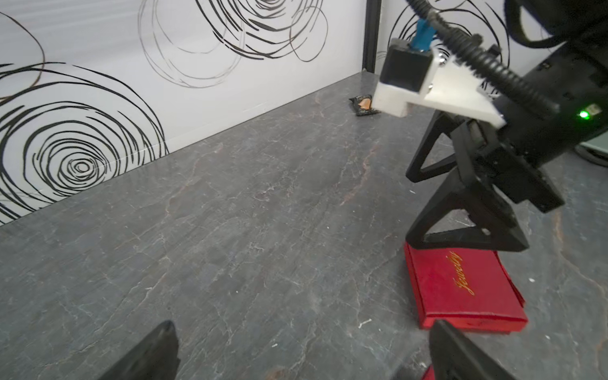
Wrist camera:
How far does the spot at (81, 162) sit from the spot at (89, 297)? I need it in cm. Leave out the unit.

27.8

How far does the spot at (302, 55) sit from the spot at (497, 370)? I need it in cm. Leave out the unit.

70.0

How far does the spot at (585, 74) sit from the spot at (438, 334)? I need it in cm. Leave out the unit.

17.8

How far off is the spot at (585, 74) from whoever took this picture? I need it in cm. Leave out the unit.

15.8

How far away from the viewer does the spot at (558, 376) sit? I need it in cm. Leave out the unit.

23.7

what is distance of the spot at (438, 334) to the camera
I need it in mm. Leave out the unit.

90

